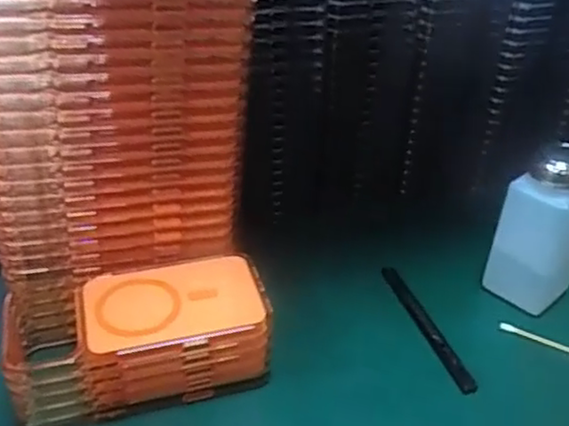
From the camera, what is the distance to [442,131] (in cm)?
63.5

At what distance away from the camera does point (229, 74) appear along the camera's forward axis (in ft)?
1.462

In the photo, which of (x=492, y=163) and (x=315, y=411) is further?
(x=492, y=163)

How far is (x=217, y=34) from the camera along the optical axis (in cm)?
42.7

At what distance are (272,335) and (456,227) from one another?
0.274 metres

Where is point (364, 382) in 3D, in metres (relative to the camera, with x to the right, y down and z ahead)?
(0.056, 0.121, 0.484)

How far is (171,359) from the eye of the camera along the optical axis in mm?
435

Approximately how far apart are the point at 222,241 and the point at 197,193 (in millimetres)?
45

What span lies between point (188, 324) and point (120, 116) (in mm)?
170

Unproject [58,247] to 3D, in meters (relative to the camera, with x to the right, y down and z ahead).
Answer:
(-0.166, 0.025, 0.509)

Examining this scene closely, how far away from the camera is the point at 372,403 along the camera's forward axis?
0.478 metres

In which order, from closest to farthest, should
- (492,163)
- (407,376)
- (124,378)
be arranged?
(124,378)
(407,376)
(492,163)

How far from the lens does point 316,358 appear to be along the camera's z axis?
48.8cm

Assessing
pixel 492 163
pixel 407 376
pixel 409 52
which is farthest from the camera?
pixel 492 163

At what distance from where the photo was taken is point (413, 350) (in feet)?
1.629

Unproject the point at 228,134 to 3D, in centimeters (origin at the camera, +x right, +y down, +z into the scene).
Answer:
(-3.8, -5.3, 46.7)

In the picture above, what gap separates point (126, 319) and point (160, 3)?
0.198 m

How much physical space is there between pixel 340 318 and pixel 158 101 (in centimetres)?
20.7

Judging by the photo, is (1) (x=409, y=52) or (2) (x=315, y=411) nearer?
(2) (x=315, y=411)

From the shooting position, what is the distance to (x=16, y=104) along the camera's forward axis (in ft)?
1.455

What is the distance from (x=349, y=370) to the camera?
0.487 metres

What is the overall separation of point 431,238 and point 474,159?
0.285 feet

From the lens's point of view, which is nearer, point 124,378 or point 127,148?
point 124,378
